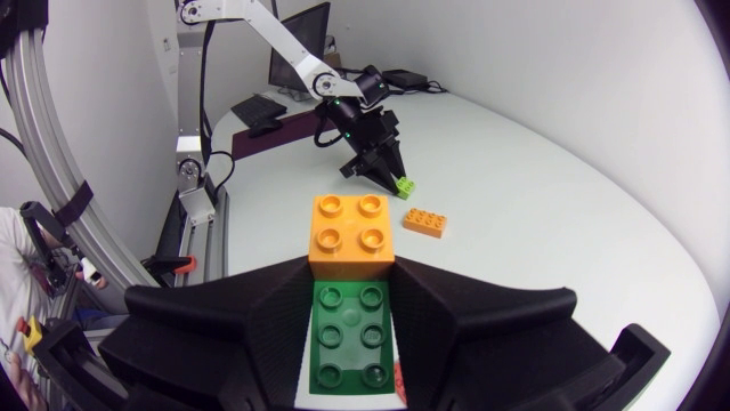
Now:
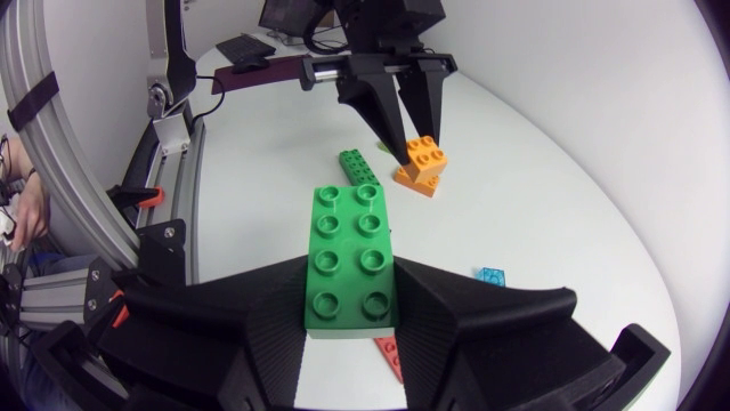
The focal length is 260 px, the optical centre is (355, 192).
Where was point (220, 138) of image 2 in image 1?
[243, 202]
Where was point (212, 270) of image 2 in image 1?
hidden
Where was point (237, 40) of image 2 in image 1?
[250, 101]
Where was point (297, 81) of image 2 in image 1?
[310, 138]
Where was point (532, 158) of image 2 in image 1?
[543, 173]
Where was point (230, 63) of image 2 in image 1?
[246, 126]
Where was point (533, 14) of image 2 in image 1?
[519, 23]
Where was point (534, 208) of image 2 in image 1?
[547, 226]
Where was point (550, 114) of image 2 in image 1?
[557, 122]
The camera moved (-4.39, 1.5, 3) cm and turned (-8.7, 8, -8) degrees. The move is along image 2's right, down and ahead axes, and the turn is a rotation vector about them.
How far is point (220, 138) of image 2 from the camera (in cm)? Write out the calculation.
Same point in image 1: (243, 202)
Lens distortion: too large to triangulate
Depth by eye ~ 44.7 cm
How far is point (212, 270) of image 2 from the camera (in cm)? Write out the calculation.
Same point in image 1: hidden, so can't triangulate
Depth by eye ~ 26.4 cm
